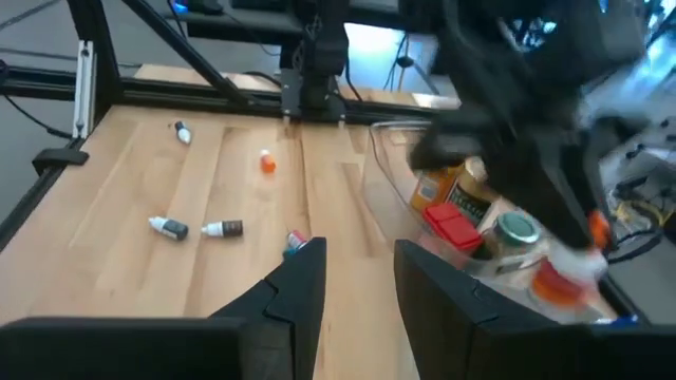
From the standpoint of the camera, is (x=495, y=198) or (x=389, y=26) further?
(x=389, y=26)

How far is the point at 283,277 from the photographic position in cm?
7.6

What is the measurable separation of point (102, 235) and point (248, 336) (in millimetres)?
444

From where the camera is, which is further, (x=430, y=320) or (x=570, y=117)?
(x=570, y=117)

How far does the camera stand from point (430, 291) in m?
0.075

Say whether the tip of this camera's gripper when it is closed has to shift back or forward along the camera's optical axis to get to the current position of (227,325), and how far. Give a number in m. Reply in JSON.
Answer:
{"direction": "back", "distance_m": 0.074}

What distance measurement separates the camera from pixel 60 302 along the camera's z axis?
0.331m

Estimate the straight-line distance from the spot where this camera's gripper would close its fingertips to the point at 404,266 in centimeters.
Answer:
1.8

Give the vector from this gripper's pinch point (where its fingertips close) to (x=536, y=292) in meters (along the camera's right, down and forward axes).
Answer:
(0.130, 0.052, 0.129)

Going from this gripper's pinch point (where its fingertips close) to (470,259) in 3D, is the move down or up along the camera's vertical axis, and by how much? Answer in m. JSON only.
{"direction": "down", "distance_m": 0.049}

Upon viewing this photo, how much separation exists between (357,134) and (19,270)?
1.710 feet

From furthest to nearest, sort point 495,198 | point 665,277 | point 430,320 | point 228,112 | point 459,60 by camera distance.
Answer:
point 665,277, point 228,112, point 495,198, point 459,60, point 430,320

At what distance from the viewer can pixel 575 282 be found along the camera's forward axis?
0.214 m

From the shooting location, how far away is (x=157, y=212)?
17.20 inches

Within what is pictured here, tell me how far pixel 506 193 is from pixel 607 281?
350 mm

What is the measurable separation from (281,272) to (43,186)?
512mm

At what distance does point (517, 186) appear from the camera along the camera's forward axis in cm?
23.0

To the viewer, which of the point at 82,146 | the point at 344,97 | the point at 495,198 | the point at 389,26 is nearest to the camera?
the point at 495,198

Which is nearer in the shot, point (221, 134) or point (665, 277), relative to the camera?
point (221, 134)

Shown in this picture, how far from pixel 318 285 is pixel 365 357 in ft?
0.973

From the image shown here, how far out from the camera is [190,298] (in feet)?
1.172

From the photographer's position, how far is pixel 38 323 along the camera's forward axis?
34mm

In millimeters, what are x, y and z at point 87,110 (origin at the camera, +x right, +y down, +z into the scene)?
(-387, -128, 529)

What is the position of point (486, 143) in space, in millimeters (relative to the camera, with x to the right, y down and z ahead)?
(101, -33, 227)

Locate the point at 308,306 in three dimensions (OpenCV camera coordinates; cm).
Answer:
(-0.6, 2.4, 7.3)

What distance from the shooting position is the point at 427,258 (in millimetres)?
89

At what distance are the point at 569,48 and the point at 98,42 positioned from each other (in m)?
0.630
